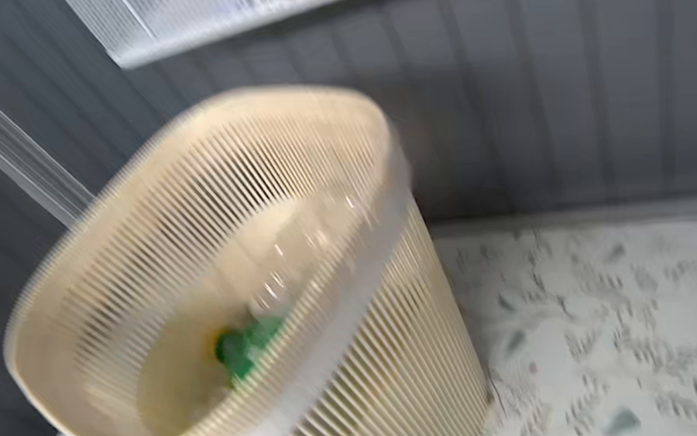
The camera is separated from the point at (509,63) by 19 in.
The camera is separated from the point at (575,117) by 20 in.
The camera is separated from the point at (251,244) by 20 in.
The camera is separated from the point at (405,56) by 20 in.
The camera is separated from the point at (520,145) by 22 in.
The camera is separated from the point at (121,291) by 17 in.
